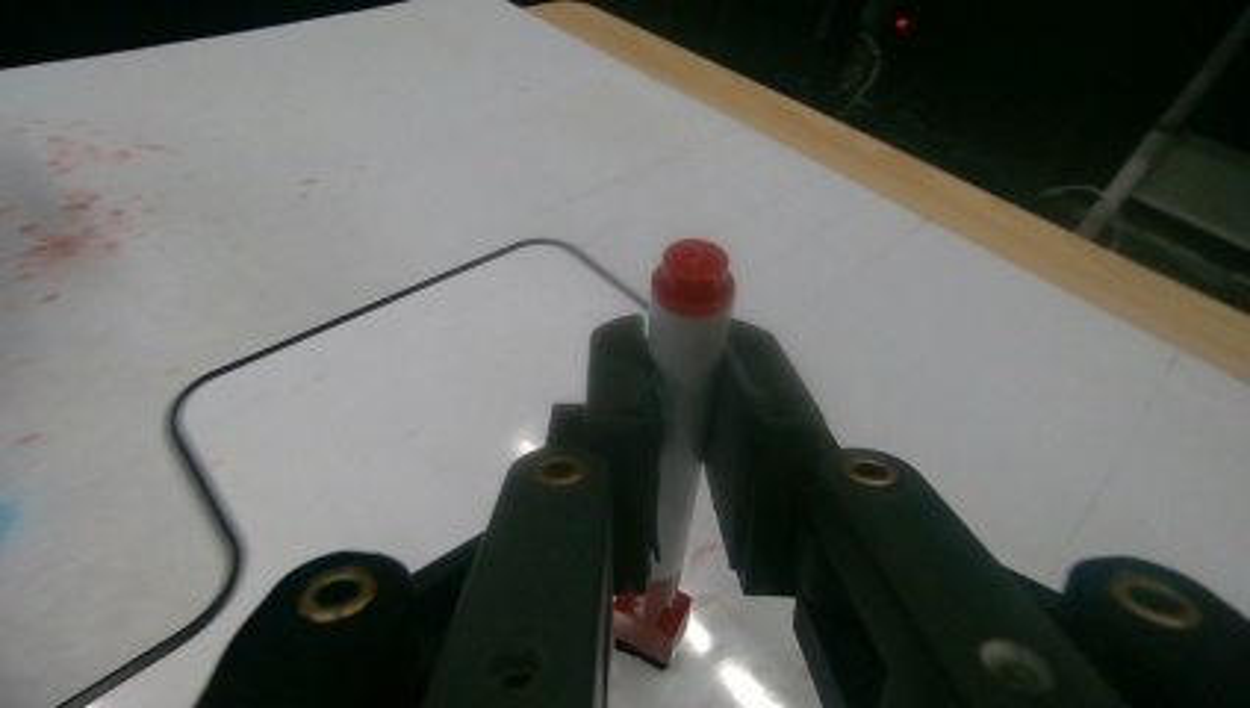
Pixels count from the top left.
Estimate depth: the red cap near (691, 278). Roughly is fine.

Roughly 85 mm.

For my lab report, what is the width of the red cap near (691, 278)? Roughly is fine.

Looks like 11 mm.

